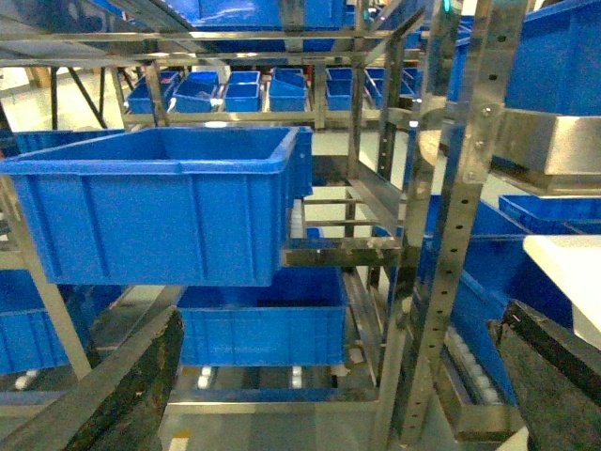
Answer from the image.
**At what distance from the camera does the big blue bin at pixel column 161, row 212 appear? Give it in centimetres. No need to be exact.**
46 centimeters

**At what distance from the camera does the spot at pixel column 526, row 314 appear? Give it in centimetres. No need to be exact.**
9 centimeters

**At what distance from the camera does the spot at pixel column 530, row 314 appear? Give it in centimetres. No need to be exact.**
9 centimeters

